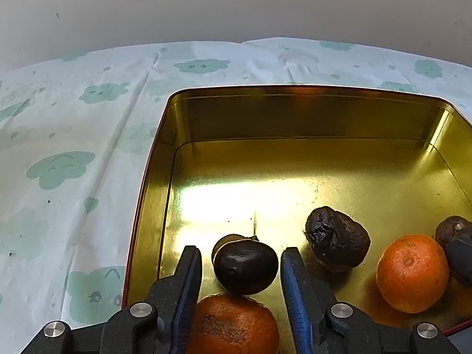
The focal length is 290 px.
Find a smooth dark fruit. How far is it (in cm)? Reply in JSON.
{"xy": [245, 268], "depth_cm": 11.3}
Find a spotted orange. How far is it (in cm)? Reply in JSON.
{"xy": [233, 330], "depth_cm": 10.5}
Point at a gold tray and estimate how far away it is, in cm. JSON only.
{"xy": [309, 104], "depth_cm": 21.4}
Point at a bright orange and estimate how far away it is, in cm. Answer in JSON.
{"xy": [411, 273], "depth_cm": 11.9}
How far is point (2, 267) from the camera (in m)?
0.147
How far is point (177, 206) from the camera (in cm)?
19.0
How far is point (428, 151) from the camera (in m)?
0.229
